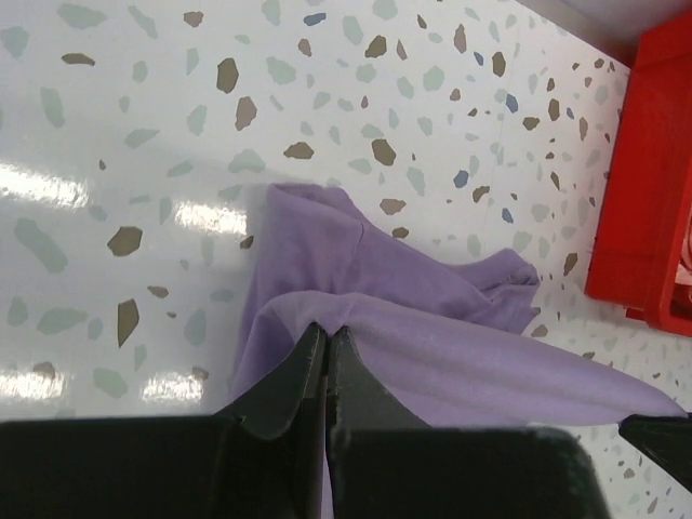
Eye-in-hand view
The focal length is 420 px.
Which one is deeper in the image, the point at [100, 240] or the point at [429, 370]?
the point at [100, 240]

Please compute the straight-line distance between the point at [345, 256] and the point at [579, 340].
10.6in

Range to the point at [345, 256]?
10.8in

How far is the point at [39, 20] from the point at [100, 240]?
4.4in

Range to the point at [579, 340]?
15.9in

Please tell me whether the point at [533, 40] or the point at [307, 65] is farther from the camera.
the point at [533, 40]

